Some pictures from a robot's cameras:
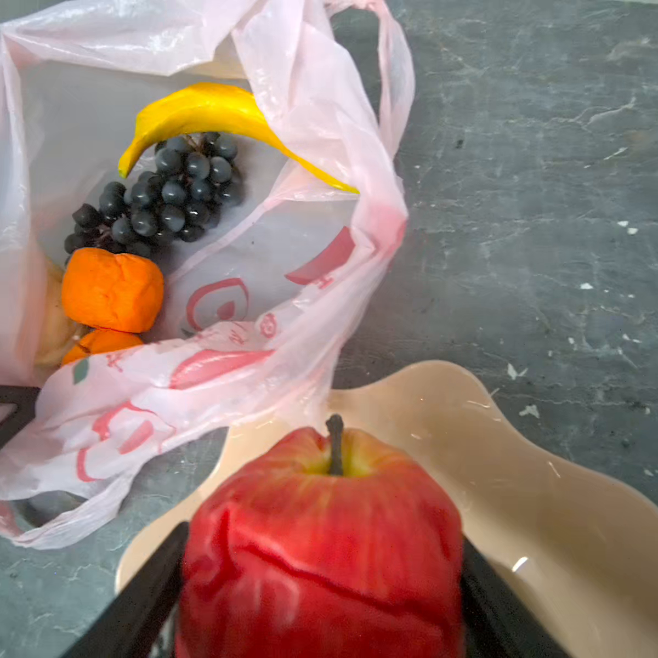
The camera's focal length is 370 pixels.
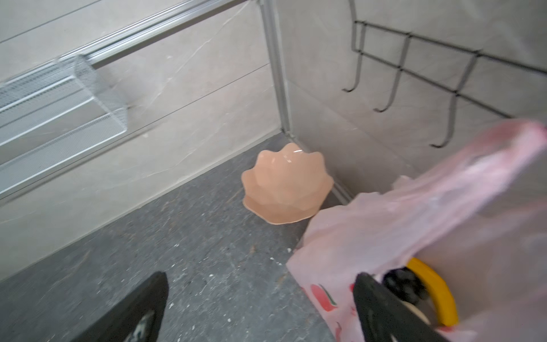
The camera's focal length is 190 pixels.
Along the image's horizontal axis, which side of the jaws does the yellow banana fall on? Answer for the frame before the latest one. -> Left
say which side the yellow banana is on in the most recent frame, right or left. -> Right
